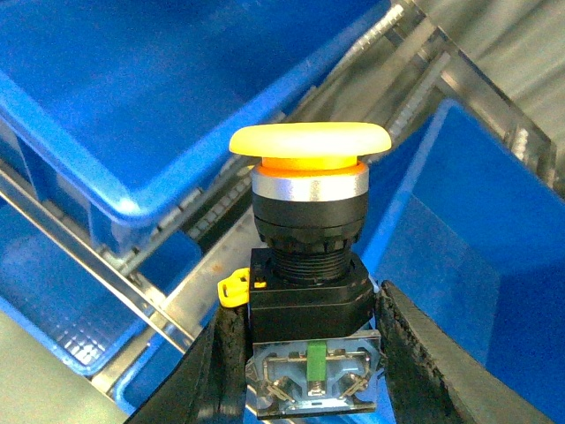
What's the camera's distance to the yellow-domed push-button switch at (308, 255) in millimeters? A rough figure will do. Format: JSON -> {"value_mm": 83}
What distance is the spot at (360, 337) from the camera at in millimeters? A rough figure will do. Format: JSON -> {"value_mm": 87}
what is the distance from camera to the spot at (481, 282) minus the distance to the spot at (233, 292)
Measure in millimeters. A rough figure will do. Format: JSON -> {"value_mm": 506}
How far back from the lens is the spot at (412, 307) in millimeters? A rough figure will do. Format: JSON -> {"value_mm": 83}
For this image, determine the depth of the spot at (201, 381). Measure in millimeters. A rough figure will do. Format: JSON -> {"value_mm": 67}
